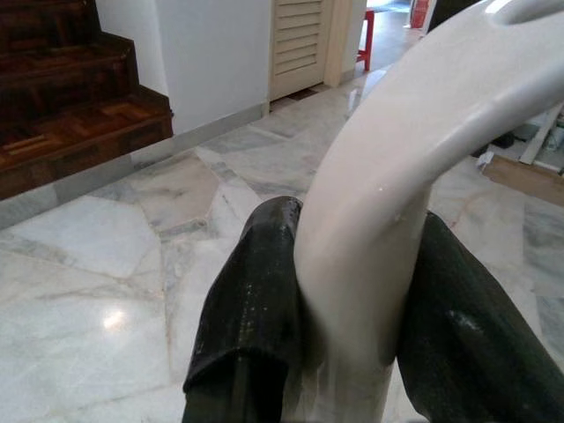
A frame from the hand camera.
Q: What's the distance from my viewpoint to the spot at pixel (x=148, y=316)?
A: 87.3 cm
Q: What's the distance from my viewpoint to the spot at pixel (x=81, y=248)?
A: 102.9 cm
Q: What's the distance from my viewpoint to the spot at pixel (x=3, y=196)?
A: 103.5 cm
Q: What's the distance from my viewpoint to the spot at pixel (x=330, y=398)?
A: 7.3 cm
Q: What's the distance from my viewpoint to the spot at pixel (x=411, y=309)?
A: 6.3 cm
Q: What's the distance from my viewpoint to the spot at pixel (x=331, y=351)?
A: 6.6 cm
